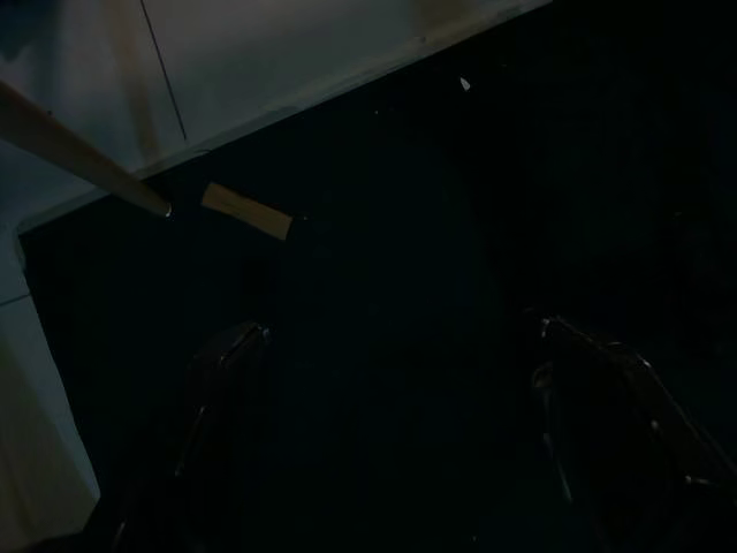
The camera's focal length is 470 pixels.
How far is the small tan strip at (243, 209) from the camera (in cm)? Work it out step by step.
Physical size: about 14.4 cm
Endpoints: (205, 192), (288, 229)
Size in the image = sqrt((288 - 205)^2 + (229 - 192)^2) = 91 px
Depth = focal length * physical size / size in the image = 470 * 14.4 / 91 = 74.4 cm
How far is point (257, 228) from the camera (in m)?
0.703
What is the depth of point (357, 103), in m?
0.666
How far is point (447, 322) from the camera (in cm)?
66.9
